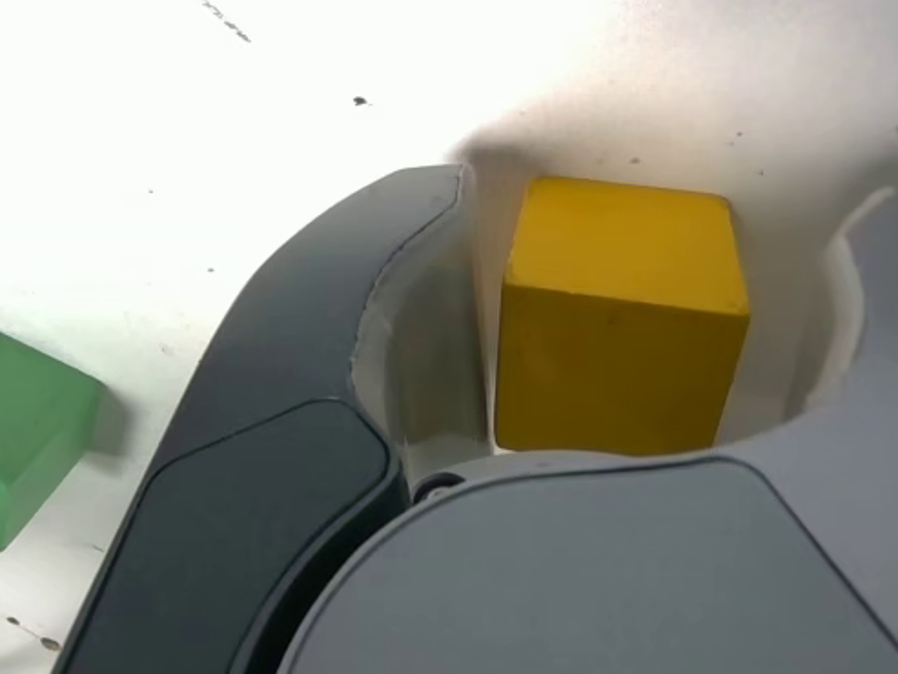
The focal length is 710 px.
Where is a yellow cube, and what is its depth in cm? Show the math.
Pixel: (623, 314)
Endpoints: (501, 311), (749, 323)
Size in the image = √((749 − 501)² + (323 − 311)²) = 248 px
Actual size ≈ 3.9 cm
Depth = focal length × actual size ÷ size in the image = 710 × 3.9 ÷ 248 = 11.2 cm
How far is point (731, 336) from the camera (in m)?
0.11
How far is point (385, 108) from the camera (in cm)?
15.1
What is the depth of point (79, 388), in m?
0.21
